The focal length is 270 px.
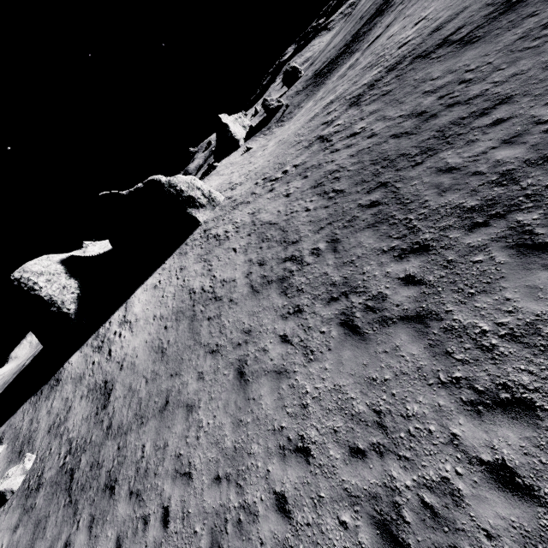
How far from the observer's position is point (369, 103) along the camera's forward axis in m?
16.8

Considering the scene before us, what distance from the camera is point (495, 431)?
4.21 meters

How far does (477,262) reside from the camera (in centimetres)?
604

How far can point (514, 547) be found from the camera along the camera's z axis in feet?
11.3

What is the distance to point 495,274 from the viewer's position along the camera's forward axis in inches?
221

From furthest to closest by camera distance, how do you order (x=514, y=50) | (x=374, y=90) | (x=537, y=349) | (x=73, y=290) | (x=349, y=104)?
1. (x=73, y=290)
2. (x=349, y=104)
3. (x=374, y=90)
4. (x=514, y=50)
5. (x=537, y=349)

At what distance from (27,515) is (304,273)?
15835 millimetres

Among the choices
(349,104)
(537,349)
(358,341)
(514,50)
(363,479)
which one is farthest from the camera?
(349,104)

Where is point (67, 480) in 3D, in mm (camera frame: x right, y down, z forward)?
(-8950, 8950, 11859)

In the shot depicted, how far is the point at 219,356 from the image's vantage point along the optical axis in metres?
10.7

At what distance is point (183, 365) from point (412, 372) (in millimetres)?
9530

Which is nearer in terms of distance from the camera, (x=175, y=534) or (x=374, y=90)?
(x=175, y=534)

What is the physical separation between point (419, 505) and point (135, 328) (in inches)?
718

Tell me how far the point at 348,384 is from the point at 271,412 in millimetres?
2333

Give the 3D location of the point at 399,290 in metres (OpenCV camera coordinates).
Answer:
(3.20, 0.43, 6.99)

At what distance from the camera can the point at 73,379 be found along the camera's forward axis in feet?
60.5

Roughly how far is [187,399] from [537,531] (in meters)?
9.60

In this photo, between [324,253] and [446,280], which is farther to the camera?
[324,253]

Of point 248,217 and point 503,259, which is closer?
point 503,259

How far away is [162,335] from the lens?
1538 centimetres

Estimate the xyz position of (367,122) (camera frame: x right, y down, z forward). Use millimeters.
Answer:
(5149, -8299, 15047)

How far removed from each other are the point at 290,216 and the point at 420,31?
16.4 meters

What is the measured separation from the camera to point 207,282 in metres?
16.0
